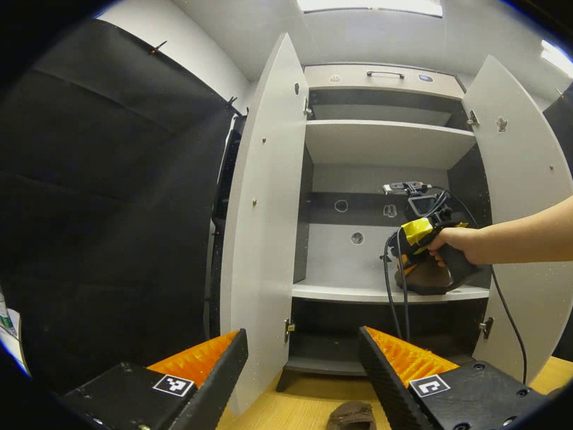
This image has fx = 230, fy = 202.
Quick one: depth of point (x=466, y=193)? 538 millimeters
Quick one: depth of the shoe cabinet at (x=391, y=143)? 614 millimeters
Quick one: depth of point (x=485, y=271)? 391 millimeters
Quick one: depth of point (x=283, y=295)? 409 millimeters
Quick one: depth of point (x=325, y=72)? 626 millimeters
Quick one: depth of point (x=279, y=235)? 392 millimeters
